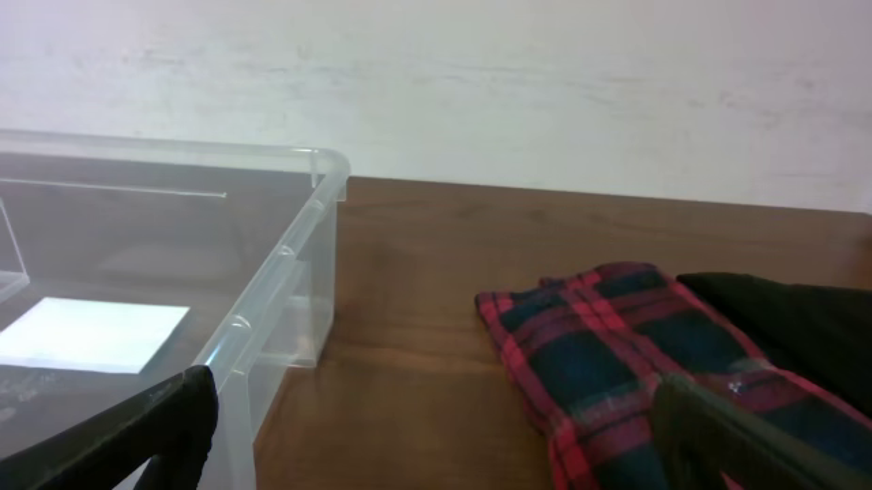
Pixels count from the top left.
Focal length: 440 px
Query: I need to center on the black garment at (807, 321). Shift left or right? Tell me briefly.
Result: Going by the photo, right.
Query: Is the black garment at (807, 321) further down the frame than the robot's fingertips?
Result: No.
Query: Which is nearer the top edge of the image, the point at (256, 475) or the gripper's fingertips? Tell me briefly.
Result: The gripper's fingertips are nearer the top of the image than the point at (256, 475).
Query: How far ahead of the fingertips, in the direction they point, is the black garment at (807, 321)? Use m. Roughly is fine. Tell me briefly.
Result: Something like 0.19 m.
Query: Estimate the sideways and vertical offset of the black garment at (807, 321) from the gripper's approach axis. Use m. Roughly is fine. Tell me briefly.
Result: Shift 0.27 m right and 0.11 m down.
